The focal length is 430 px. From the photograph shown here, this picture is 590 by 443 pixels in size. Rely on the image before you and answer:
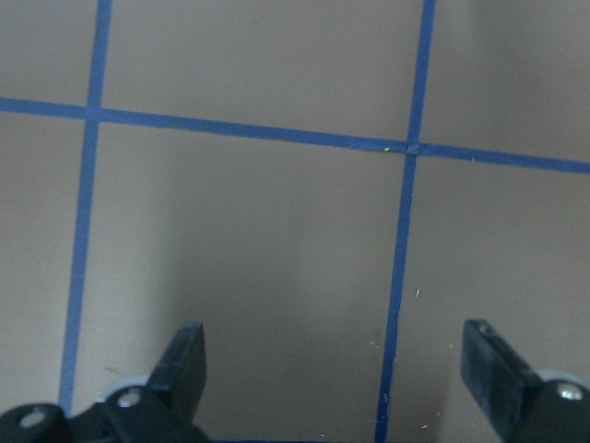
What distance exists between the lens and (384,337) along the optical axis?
34.0 centimetres

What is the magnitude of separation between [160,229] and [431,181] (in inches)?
8.39

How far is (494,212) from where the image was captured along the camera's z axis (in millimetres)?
353

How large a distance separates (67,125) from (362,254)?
0.237 m

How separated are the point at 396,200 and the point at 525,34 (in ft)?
0.580

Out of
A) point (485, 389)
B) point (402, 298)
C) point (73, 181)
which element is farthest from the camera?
point (402, 298)

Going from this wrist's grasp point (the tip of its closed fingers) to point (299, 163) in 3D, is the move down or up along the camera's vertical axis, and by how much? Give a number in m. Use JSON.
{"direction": "up", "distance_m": 0.082}

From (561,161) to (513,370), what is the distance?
1.026ft

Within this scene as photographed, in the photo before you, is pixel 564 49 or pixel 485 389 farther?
pixel 564 49

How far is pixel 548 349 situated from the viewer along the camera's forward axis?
1.177ft

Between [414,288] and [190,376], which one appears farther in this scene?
[414,288]

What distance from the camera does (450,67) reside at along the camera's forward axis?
346mm

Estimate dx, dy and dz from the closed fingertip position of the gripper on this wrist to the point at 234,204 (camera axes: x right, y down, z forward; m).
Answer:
(-0.062, -0.051, 0.165)

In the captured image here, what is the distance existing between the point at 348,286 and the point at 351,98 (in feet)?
0.481

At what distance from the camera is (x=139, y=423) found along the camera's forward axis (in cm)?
8.7

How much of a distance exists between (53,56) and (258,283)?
0.220 metres

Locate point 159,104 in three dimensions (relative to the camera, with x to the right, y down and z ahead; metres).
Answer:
(-0.105, -0.085, 0.316)

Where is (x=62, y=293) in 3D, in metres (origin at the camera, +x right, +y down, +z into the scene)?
(-0.172, 0.053, 0.308)

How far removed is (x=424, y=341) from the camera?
34.5cm

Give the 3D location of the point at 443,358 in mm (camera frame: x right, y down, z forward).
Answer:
(114, 111, 347)

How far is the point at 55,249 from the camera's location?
12.10 inches

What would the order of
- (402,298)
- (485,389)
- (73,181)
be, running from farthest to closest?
(402,298) > (73,181) > (485,389)

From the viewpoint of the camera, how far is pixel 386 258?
340mm

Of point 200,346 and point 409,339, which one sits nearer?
point 200,346

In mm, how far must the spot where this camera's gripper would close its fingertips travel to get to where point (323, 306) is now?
177

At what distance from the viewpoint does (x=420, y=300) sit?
0.344 metres

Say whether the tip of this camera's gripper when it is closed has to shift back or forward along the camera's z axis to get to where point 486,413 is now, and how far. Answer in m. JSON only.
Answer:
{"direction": "back", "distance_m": 0.035}
